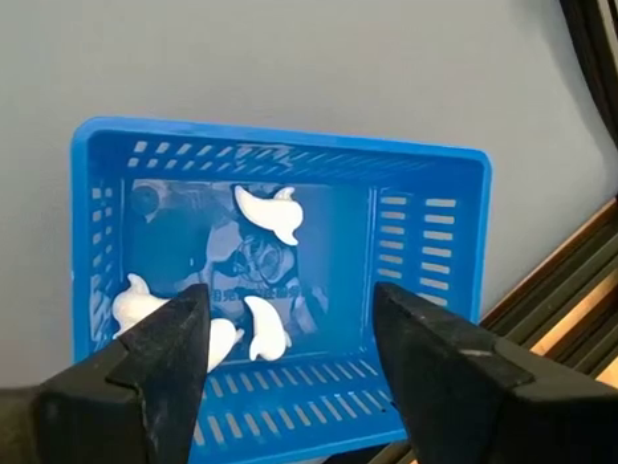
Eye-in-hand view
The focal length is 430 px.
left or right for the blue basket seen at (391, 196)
Right.

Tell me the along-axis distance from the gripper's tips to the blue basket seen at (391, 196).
0.107 meters.

